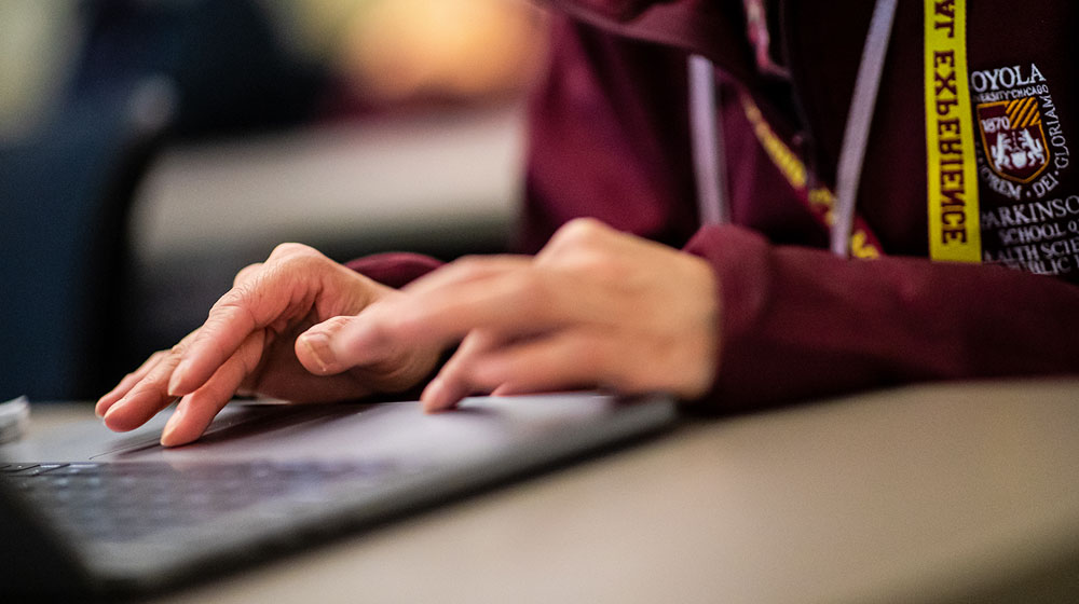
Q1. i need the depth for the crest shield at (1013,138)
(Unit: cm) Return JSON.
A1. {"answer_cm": 64.5}

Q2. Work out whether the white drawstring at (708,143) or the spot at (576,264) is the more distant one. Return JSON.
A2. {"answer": "white drawstring at (708,143)"}

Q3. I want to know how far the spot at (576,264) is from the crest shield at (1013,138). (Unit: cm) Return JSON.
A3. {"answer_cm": 23.7}

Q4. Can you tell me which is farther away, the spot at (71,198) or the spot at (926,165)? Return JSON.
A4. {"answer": "spot at (71,198)"}

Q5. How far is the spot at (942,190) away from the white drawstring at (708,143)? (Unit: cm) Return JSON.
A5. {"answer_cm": 21.2}

